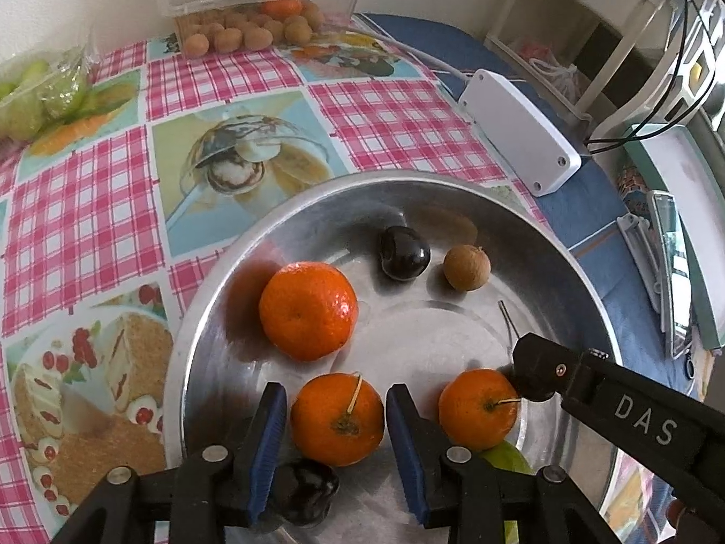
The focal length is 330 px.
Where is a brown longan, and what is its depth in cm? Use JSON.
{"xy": [467, 267], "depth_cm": 15.5}
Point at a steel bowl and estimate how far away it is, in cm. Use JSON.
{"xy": [435, 191], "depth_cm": 15.7}
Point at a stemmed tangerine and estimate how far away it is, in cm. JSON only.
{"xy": [337, 419], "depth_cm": 10.9}
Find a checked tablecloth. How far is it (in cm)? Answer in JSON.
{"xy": [87, 207], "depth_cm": 15.4}
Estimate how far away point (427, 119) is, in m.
0.221
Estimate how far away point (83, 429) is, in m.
0.116
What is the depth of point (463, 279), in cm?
15.8
